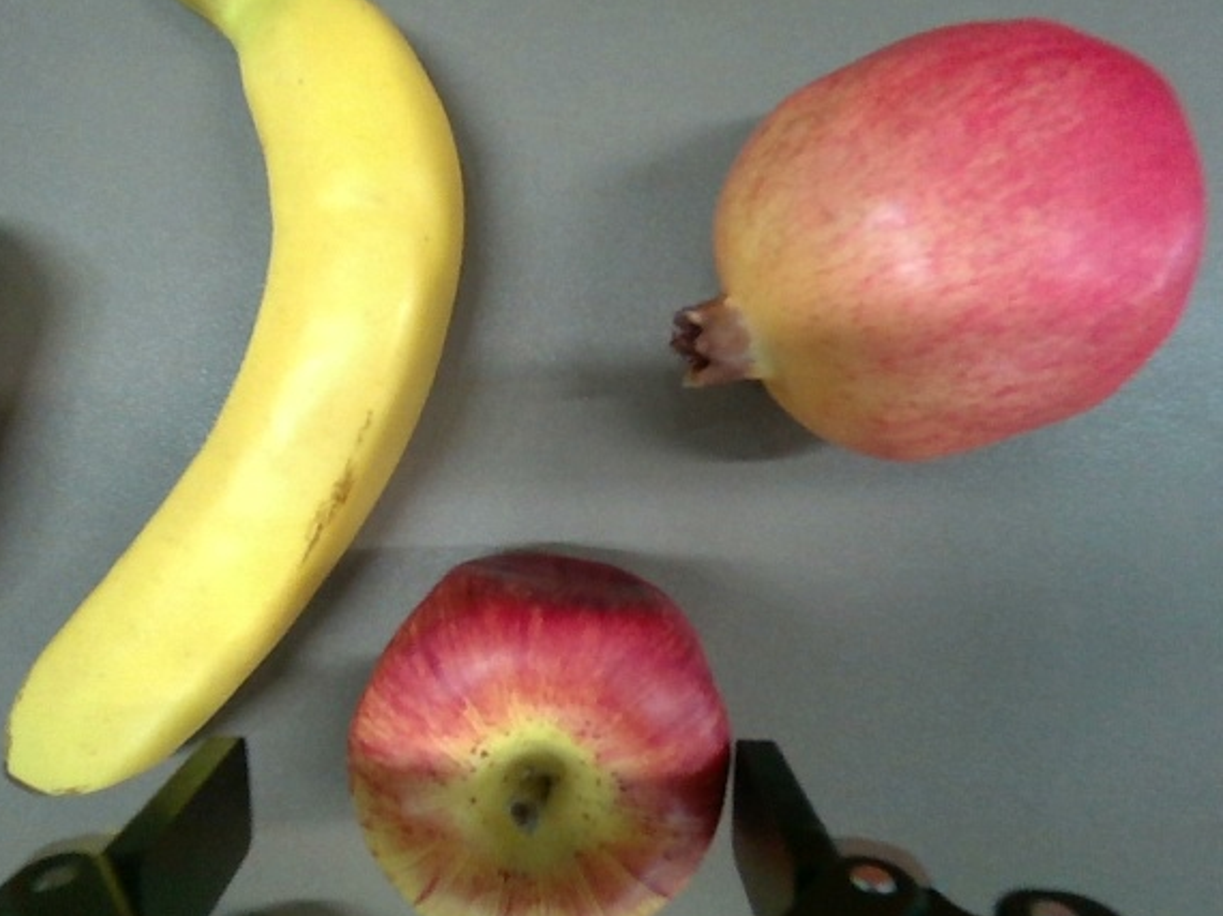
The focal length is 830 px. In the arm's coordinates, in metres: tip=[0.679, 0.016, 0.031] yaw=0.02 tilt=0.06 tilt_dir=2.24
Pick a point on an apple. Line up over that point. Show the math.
Apple: pixel (539, 779)
Going straight down, the gripper lands at: (491, 786)
Error right in the picture ≈ 0.011 m
Error up in the picture ≈ 0.012 m
Picture right, in the arm's axes = (cos(yaw), sin(yaw)) = (cos(0.02), sin(0.02)) = (1.000, 0.020)
Picture up, in the arm's axes = (-sin(yaw), cos(yaw)) = (-0.020, 1.000)
Move = error right · picture right + error up · picture up = 0.011 · (1.000, 0.020) + 0.012 · (-0.020, 1.000) = (0.011, 0.012) m
New position = tip + move = (0.679, 0.016) + (0.011, 0.012) = (0.690, 0.028) m
Distance to move = √(0.011² + 0.012²) = 0.016 m
Already lined up (within 0.02 m)? 0.016 < 0.02, so yes
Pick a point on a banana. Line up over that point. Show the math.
Banana: pixel (288, 357)
Going straight down, the gripper lands at: (491, 786)
Error right in the picture ≈ -0.036 m
Error up in the picture ≈ 0.085 m
Picture right, in the arm's axes = (cos(yaw), sin(yaw)) = (cos(0.02), sin(0.02)) = (1.000, 0.020)
Picture up, in the arm's axes = (-sin(yaw), cos(yaw)) = (-0.020, 1.000)
Move = error right · picture right + error up · picture up = -0.036 · (1.000, 0.020) + 0.085 · (-0.020, 1.000) = (-0.038, 0.084) m
New position = tip + move = (0.679, 0.016) + (-0.038, 0.084) = (0.641, 0.100) m
Distance to move = √((-0.038)² + 0.084²) = 0.092 m
Already lined up (within 0.02 m)? 0.092 ≥ 0.02, so no
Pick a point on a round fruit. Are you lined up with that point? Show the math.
Round fruit: pixel (966, 241)
Going straight down, the gripper lands at: (491, 786)
Error right in the picture ≈ 0.075 m
Error up in the picture ≈ 0.096 m
Picture right, in the arm's axes = (cos(yaw), sin(yaw)) = (cos(0.02), sin(0.02)) = (1.000, 0.020)
Picture up, in the arm's axes = (-sin(yaw), cos(yaw)) = (-0.020, 1.000)
Move = error right · picture right + error up · picture up = 0.075 · (1.000, 0.020) + 0.096 · (-0.020, 1.000) = (0.073, 0.098) m
New position = tip + move = (0.679, 0.016) + (0.073, 0.098) = (0.752, 0.114) m
Distance to move = √(0.073² + 0.098²) = 0.122 m
Lined up (within 0.02 m)? 0.122 ≥ 0.02, so no
